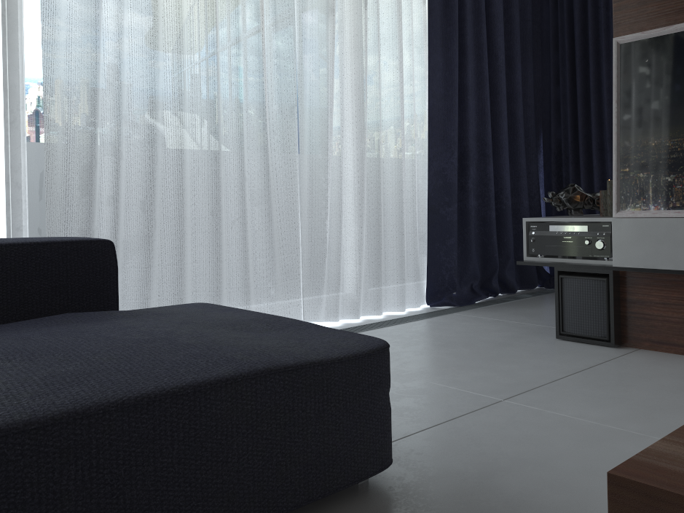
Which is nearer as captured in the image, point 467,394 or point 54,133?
point 467,394

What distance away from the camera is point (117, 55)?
2355 mm

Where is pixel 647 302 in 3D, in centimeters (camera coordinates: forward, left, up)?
(246, -116, -17)

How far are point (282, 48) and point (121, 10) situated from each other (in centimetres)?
76

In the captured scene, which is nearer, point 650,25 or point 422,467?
point 422,467

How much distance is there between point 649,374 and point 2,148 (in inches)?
92.4

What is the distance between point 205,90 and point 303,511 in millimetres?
1847

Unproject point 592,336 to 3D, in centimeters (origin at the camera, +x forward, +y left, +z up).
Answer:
(258, -100, -31)

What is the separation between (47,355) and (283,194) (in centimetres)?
186

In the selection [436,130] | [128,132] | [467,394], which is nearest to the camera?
[467,394]

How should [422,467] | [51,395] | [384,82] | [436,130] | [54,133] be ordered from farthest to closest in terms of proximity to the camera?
[436,130] → [384,82] → [54,133] → [422,467] → [51,395]

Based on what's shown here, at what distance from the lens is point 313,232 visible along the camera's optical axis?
3.04 metres

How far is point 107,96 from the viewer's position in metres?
2.37

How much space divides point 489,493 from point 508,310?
7.37ft

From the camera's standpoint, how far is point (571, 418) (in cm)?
173

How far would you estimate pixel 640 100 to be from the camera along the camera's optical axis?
239cm

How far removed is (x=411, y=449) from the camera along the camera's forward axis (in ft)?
5.06

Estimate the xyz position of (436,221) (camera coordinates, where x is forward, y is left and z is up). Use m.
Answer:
(3.60, -0.53, 0.20)

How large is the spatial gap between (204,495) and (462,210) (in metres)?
2.95

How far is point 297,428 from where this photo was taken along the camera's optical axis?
1171mm

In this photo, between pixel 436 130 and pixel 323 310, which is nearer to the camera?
pixel 323 310

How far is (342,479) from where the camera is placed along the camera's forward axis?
1.25 m

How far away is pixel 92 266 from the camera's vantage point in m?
1.75
